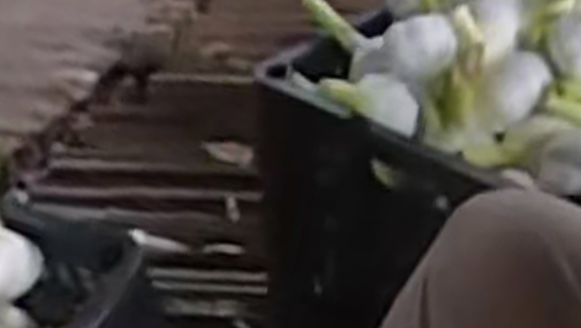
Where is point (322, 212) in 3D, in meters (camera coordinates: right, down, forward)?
(0.025, 0.038, 0.948)

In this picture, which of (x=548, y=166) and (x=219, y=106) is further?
(x=219, y=106)

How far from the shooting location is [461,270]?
55.7cm

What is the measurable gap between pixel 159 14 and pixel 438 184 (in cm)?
86.3

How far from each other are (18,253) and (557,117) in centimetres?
36.3

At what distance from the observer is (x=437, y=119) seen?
840 mm

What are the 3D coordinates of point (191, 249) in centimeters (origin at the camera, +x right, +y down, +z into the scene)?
(-9.1, 7.9, 113.6)

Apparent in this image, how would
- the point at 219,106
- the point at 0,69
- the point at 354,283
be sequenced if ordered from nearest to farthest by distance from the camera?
the point at 354,283 → the point at 219,106 → the point at 0,69

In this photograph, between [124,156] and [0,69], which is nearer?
[124,156]

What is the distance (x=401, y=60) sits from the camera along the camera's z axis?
2.847 feet

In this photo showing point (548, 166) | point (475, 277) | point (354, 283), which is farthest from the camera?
point (354, 283)

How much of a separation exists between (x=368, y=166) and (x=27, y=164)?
56.0cm

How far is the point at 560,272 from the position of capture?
1.803ft

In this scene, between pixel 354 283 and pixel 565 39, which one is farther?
pixel 354 283

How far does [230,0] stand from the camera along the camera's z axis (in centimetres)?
168.6

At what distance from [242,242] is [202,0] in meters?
0.612

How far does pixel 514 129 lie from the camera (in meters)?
0.830

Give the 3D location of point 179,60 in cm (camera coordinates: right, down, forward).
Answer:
(-13.9, -13.0, 154.4)

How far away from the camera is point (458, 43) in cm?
86.0

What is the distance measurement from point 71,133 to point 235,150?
221 mm

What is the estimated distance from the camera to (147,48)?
154.5cm

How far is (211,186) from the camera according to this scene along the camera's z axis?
1.239 meters

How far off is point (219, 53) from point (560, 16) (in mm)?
728
